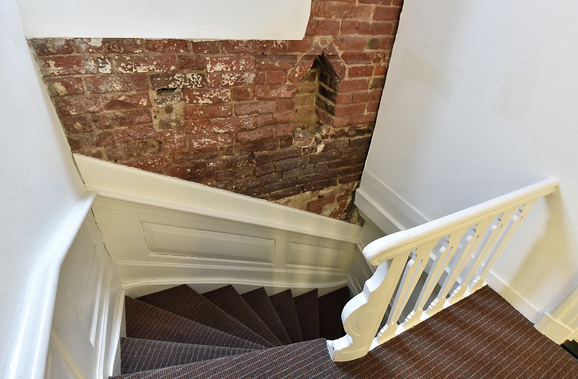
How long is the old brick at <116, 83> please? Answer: 0.21 m
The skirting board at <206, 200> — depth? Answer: 1.61 m
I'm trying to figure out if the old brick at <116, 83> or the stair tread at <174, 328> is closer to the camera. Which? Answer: the old brick
